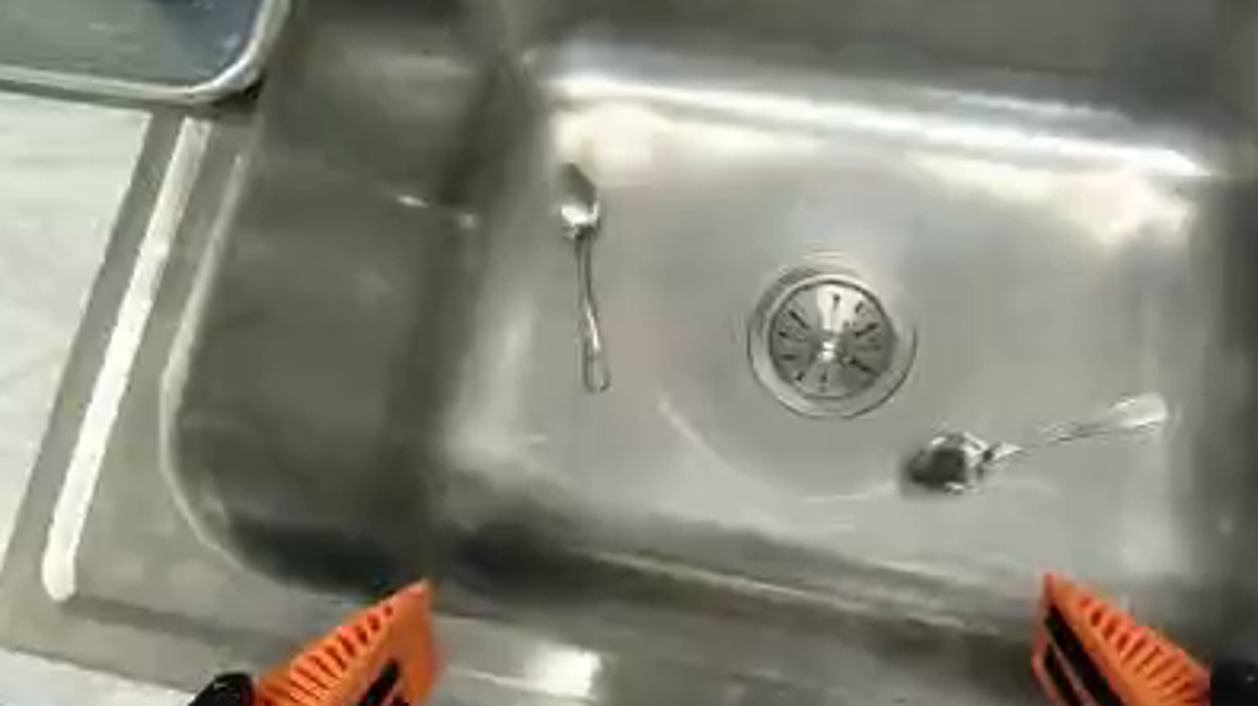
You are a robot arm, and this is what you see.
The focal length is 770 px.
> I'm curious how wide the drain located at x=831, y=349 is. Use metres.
0.11 m wide.
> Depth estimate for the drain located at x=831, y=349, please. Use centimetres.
Roughly 52 cm from the viewpoint.
